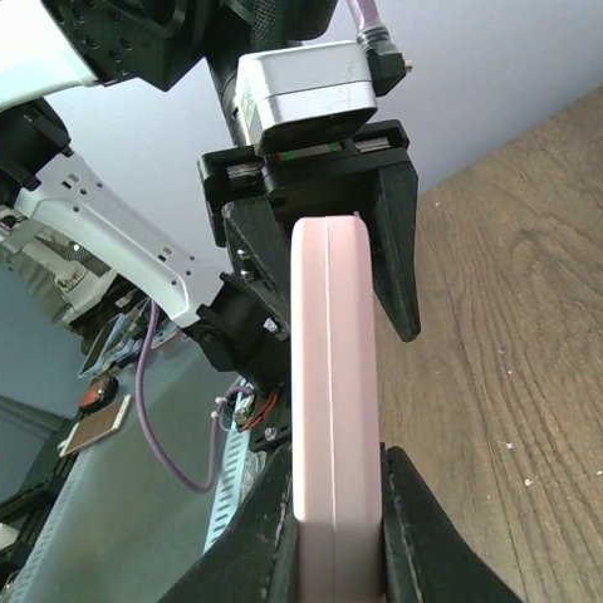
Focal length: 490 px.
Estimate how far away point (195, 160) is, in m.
0.76
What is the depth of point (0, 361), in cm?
313.8
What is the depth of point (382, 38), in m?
0.17
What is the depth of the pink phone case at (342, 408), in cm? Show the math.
True size: about 1.3 cm
Edge pixels: (293, 410), (377, 408)
Apparent size = sqrt((377 - 293)^2 + (410 - 408)^2) = 84 px
Distance from the camera = focal length * true size / apparent size = 490 * 1.3 / 84 = 7.6 cm
